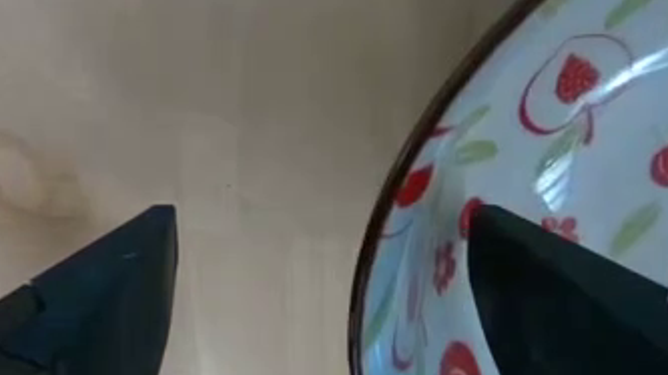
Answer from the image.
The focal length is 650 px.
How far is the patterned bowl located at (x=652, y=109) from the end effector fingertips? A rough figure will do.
approx. 3 in
